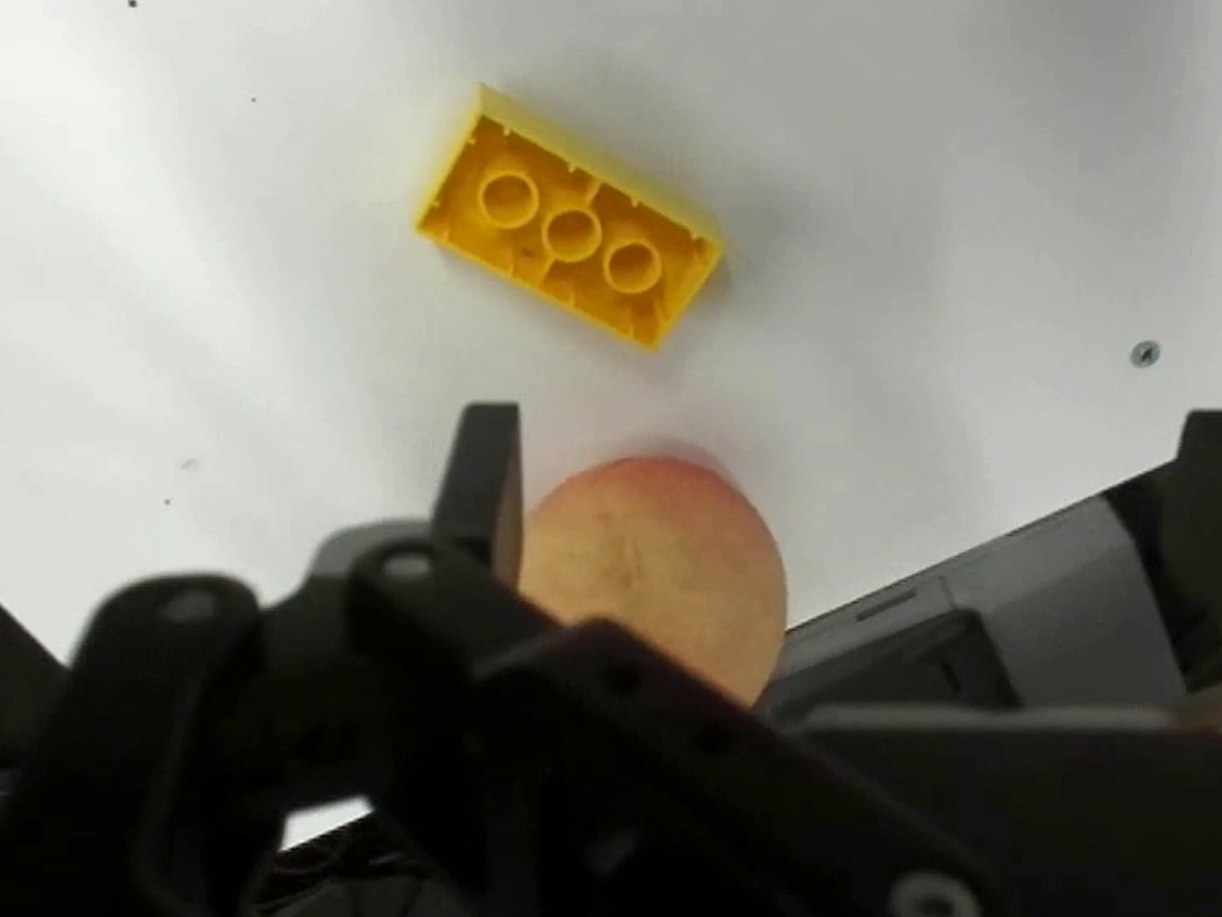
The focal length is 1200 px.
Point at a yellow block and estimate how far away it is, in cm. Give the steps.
Location: (541, 210)
Edges: (449, 158), (698, 290)
Apparent span = √((698 − 449)² + (290 − 158)²) = 282 px
True span ≈ 6.6 cm
Distance from the camera = focal length × true span / apparent span = 1200 × 6.6 / 282 = 28.1 cm
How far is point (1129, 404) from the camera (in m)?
0.334
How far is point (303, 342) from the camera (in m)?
0.309
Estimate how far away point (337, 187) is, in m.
0.291
